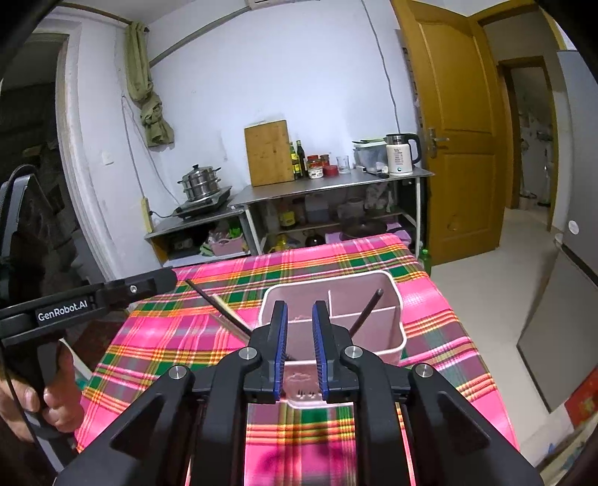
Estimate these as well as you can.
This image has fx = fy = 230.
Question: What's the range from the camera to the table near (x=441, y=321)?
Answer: 0.32 m

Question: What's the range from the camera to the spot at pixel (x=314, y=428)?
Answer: 0.22 m

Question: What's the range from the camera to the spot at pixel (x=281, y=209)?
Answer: 1.59 m

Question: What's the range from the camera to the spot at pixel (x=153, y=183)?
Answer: 1.41 m

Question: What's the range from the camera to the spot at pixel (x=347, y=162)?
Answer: 1.44 m

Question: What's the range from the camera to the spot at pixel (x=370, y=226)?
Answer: 1.40 m

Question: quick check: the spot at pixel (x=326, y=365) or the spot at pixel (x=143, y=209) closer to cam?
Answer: the spot at pixel (x=326, y=365)

